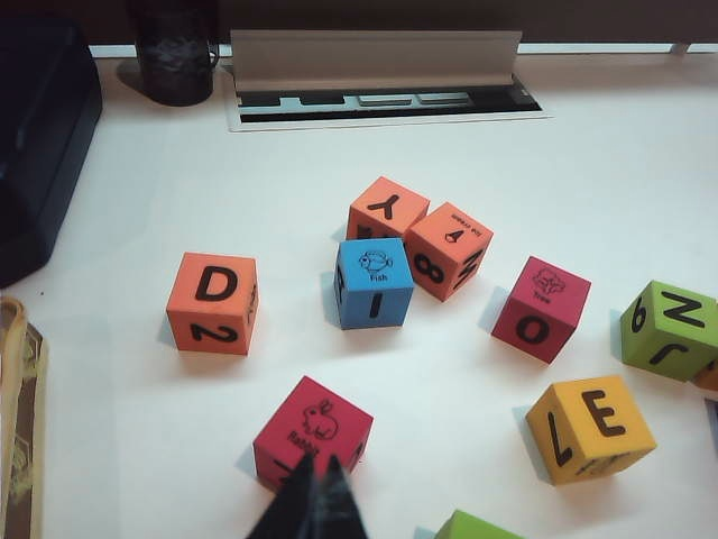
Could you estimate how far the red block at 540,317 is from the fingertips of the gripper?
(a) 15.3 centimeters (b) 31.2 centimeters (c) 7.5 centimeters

(b)

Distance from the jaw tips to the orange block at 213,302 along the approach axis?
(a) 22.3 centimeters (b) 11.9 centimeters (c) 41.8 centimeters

(a)

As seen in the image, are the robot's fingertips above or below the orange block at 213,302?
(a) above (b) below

(b)

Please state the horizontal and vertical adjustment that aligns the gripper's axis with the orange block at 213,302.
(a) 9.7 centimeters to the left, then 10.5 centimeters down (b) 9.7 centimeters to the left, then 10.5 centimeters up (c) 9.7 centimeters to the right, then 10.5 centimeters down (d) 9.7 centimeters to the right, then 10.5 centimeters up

(a)

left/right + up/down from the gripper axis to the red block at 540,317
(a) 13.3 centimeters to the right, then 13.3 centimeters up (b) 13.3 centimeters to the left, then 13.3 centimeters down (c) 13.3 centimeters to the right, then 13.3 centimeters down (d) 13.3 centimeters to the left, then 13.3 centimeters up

(c)

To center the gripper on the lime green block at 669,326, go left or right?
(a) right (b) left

(a)

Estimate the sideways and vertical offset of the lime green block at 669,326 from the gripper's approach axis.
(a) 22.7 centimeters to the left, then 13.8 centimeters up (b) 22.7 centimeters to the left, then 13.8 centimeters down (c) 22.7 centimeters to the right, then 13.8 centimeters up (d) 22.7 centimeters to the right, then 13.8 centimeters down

(d)

